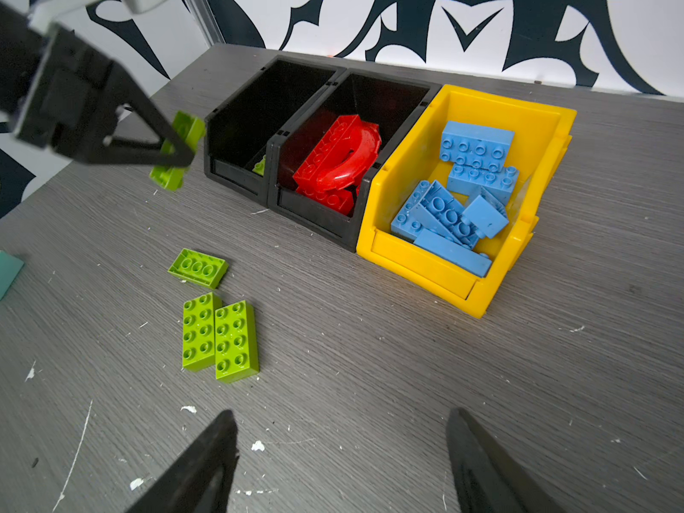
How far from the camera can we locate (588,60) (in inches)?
15.04

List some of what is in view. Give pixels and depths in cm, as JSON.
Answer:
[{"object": "yellow plastic bin", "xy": [423, 267], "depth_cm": 24.4}, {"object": "matt grey wood-grain tabletop", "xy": [573, 376], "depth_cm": 21.6}]

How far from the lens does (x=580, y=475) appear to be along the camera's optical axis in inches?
7.36

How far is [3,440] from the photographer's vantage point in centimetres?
28.1

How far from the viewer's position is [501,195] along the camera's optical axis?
11.41 inches

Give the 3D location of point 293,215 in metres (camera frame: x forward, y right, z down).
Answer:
(0.308, -0.052, -0.040)

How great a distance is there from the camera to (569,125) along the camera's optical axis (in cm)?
23.7

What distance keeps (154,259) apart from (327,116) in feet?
0.879

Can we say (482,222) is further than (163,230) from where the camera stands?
No

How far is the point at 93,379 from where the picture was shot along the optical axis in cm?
29.5

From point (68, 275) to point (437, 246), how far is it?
462 mm

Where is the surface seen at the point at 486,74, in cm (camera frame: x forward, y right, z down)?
(45.8, 23.0, -27.1)

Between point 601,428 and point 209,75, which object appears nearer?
point 601,428

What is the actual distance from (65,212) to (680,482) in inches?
28.59

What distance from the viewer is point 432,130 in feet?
0.944

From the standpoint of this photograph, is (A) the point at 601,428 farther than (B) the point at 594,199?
No

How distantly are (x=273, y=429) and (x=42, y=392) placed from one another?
0.261 metres

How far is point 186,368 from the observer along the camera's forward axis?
0.264 meters
